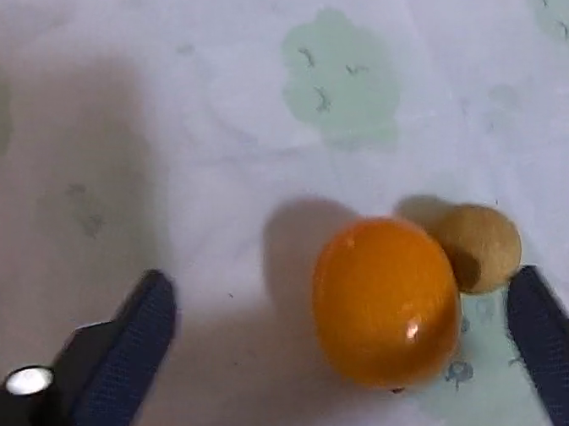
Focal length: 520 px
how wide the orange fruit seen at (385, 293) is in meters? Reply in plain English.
To fit around the orange fruit seen at (385, 293), the fingers should spread 0.034m.
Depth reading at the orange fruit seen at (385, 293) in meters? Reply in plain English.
The z-distance from the camera to the orange fruit seen at (385, 293) is 0.112m.
